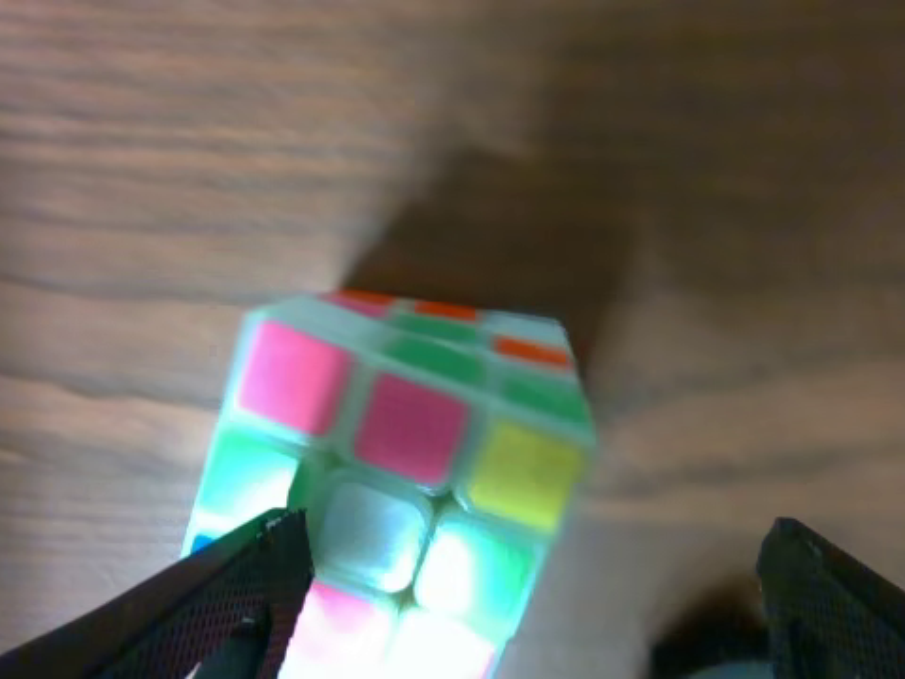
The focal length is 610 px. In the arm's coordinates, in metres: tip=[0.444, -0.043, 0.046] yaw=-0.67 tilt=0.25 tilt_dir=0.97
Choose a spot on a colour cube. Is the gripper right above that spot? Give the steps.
Colour cube: pixel (404, 425)
Going straight down, the gripper lands at: (529, 548)
Error right in the image: about -0.020 m
Error up in the image: about 0.020 m
Image right, in the arm's axes = (cos(yaw), sin(yaw)) = (cos(-0.67), sin(-0.67)) = (0.784, -0.621)
Image up, in the arm's axes = (-sin(yaw), cos(yaw)) = (0.621, 0.784)
Move = error right * image right + error up * image up = -0.020 * (0.784, -0.621) + 0.020 * (0.621, 0.784) = (-0.003, 0.028) m
Target = tip + move = (0.444, -0.043) + (-0.003, 0.028) = (0.441, -0.015) m
Distance to move = sqrt((-0.003)^2 + 0.028^2) = 0.028 m
Lined up (within 0.02 m)? 0.028 >= 0.02, so no
